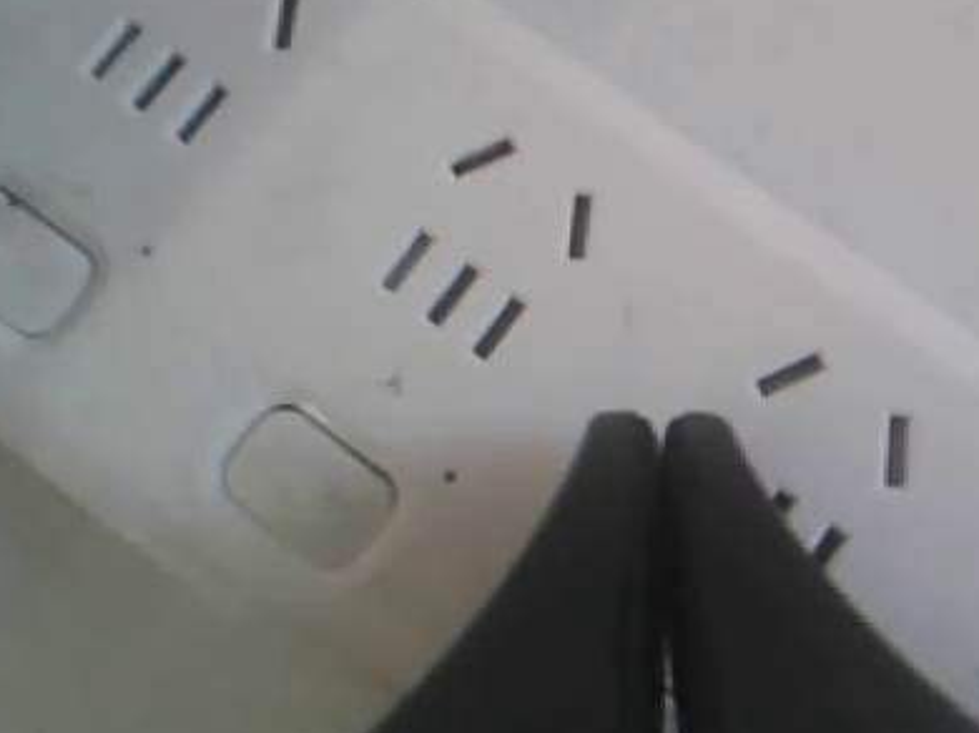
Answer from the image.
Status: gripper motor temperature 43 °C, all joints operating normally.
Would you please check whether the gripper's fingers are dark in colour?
Yes, they are dark.

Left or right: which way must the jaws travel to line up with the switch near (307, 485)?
left

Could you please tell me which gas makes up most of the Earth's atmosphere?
Nitrogen makes up most of the Earth's atmosphere.

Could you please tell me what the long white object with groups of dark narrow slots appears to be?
It appears to be a power strip with several sockets.

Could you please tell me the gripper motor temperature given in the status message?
The gripper motor temperature is 43 °C.

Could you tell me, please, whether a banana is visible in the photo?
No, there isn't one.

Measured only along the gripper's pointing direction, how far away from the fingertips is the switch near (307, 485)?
16 mm

